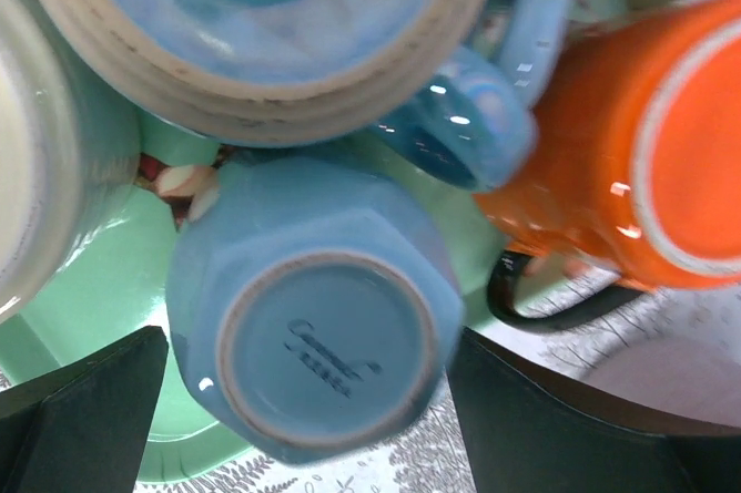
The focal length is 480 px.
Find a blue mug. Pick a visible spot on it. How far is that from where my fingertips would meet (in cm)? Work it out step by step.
Where the fingertips would meet: at (307, 330), depth ≈ 14.9 cm
Blue mug: at (313, 300), depth ≈ 9.7 cm
Forward = object depth − fingertip depth = 9.7 − 14.9 = -5.2 cm
Right of the fingertips ≈ 0.2 cm
Down from the fingertips ≈ -1.2 cm
Straight-line distance = √(forward² + right² + down²) = √((-5.2)² + 0.2² + (-1.2)²) = 5.3 cm
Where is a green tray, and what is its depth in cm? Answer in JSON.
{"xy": [101, 300], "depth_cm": 20.5}
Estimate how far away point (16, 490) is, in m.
0.073
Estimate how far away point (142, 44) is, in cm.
7.7
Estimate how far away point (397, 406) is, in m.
0.105
